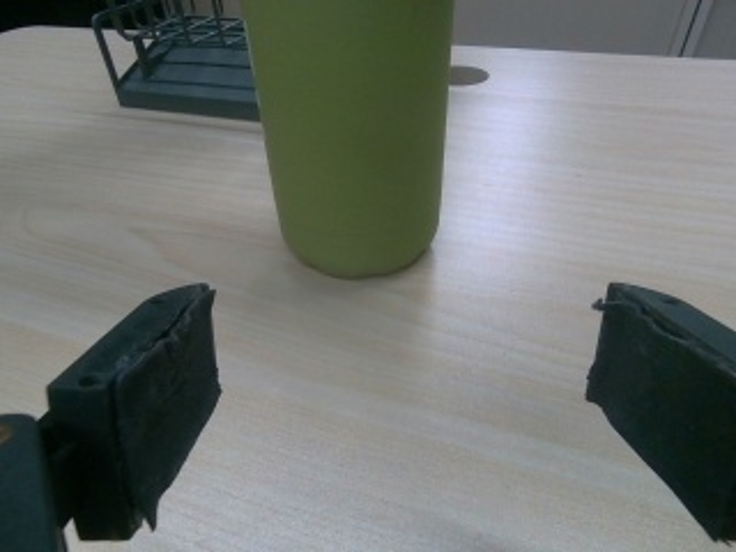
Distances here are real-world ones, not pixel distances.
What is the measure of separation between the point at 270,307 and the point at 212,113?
0.695 feet

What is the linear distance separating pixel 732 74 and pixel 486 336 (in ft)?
1.165

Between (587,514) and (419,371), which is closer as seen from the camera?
(587,514)

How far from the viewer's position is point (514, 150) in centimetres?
29.3

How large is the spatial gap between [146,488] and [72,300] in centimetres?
16.3

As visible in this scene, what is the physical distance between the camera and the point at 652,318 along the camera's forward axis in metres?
0.081

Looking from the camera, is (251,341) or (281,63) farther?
(251,341)

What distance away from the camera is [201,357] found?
88 mm

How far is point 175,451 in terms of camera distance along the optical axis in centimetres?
7.8

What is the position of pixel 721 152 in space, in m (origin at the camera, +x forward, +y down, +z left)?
(0.284, -0.070, -0.199)

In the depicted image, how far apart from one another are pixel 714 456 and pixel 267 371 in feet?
0.429

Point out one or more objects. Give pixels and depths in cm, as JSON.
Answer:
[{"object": "bottle", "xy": [355, 127], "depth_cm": 16.2}, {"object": "rack", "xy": [178, 56], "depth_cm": 37.9}]

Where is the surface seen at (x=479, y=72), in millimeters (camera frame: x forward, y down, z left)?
(404, -164, -90)

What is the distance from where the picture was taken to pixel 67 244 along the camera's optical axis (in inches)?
9.16

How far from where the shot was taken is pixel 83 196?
0.268 meters

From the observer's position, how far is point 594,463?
5.61 inches

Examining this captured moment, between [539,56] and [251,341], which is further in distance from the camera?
[539,56]

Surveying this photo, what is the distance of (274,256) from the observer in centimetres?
22.1
